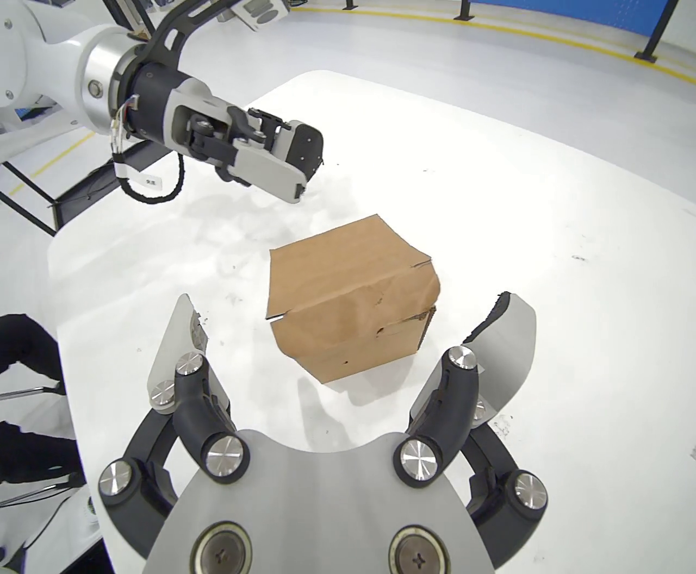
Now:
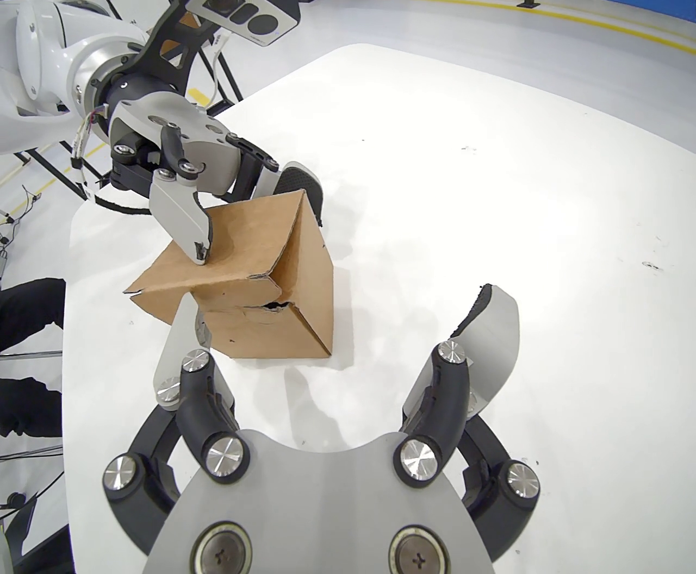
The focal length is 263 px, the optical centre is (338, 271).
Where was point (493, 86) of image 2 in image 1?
[444, 111]
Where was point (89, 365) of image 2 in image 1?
[102, 395]
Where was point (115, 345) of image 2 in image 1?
[126, 373]
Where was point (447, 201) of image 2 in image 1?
[417, 215]
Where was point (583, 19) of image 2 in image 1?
[514, 29]
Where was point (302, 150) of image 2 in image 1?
hidden
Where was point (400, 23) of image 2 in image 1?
[347, 36]
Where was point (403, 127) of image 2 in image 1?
[372, 150]
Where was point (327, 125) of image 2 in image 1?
hidden
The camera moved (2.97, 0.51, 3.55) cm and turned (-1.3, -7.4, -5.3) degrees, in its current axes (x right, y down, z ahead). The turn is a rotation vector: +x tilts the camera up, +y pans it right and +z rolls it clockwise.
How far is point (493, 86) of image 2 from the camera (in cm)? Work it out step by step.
Match in image 1: (444, 111)
Lens distortion: too large to triangulate
Estimated depth ~ 30.4 cm
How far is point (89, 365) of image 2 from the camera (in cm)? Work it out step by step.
Match in image 1: (102, 395)
Lens distortion: too large to triangulate
Estimated depth ~ 23.8 cm
